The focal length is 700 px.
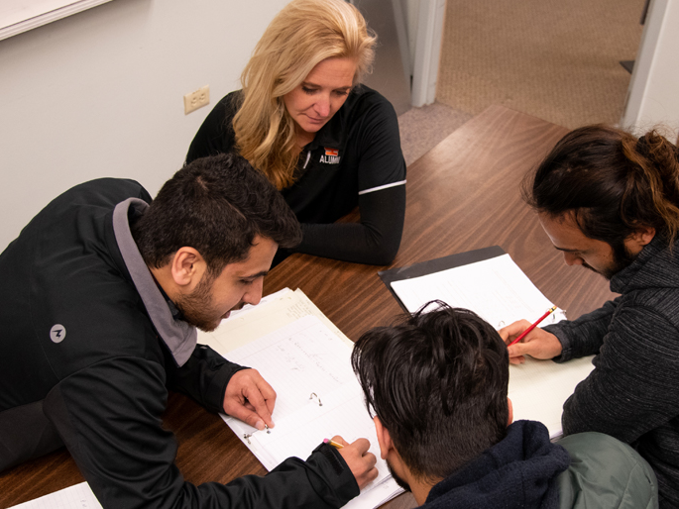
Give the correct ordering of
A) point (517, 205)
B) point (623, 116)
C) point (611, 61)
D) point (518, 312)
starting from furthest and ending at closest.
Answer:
point (611, 61), point (623, 116), point (517, 205), point (518, 312)

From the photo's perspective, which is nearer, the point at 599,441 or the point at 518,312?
the point at 599,441

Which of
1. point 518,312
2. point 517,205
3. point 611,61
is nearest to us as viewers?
point 518,312

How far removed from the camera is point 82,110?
2521 mm

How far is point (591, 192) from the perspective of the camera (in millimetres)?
1082

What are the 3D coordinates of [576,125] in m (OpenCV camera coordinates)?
(1.24, -0.68, 3.62)

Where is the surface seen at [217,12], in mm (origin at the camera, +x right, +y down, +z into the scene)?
(-483, -964, 2818)

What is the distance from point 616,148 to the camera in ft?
3.58

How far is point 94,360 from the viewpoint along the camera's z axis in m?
1.05

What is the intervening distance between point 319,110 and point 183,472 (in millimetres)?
890

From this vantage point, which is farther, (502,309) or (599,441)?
(502,309)

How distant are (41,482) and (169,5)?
196 cm

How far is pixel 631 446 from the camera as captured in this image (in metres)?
1.22

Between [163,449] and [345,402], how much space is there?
1.11 ft

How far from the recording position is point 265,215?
113 cm

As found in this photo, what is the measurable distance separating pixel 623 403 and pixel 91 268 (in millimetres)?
882

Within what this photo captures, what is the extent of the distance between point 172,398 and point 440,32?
112 inches

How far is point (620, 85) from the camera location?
160 inches

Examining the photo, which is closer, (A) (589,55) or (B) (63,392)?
(B) (63,392)

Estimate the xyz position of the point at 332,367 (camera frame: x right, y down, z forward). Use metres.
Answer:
(-0.01, 0.21, 1.33)

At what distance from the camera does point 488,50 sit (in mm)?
4430

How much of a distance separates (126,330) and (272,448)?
1.05ft

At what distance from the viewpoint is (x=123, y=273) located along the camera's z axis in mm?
1160
